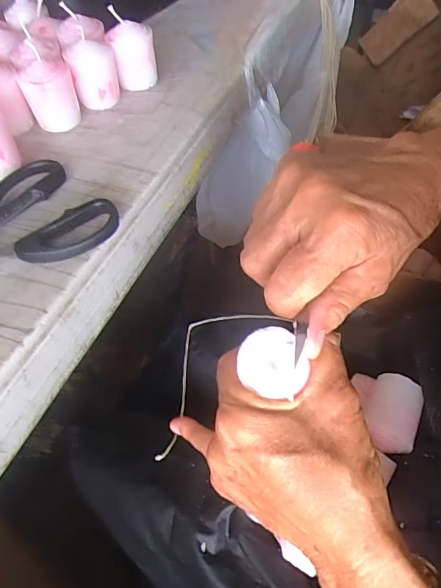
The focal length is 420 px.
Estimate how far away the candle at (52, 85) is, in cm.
32.0
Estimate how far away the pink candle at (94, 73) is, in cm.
33.9
